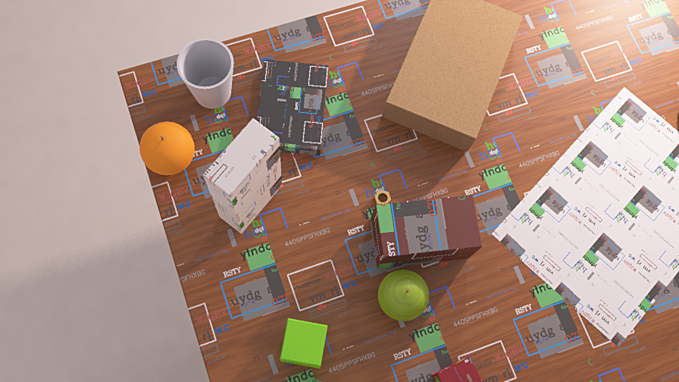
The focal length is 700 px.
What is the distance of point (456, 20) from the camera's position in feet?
3.11

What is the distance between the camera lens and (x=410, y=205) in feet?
2.77

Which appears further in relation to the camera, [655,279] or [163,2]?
[163,2]

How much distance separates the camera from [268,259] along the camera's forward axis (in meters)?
0.89

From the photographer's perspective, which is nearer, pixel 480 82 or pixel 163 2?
pixel 480 82

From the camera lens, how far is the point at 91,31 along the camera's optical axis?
166.0 cm

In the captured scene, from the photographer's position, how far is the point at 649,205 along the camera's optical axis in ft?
3.08

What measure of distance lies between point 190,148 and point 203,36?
867 mm

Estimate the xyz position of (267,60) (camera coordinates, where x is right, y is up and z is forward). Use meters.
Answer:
(-0.098, 0.176, 0.943)

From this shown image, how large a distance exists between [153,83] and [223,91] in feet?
0.39

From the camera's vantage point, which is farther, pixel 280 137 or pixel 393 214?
pixel 280 137

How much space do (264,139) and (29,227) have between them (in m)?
0.98

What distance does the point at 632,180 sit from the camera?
948 mm

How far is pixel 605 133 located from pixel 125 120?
106.8cm

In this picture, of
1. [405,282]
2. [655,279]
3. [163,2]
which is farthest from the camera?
[163,2]

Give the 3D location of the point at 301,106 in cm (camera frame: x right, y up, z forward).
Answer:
(-5.1, 11.2, 92.7)

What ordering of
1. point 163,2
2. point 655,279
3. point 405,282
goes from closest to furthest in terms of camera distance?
1. point 405,282
2. point 655,279
3. point 163,2

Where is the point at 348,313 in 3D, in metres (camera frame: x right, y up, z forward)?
(0.011, -0.153, 0.873)

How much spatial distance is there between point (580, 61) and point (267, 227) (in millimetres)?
502

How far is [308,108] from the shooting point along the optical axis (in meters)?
0.93

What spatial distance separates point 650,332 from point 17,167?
1313mm

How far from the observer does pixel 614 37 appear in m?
1.01

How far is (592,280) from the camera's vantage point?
904mm
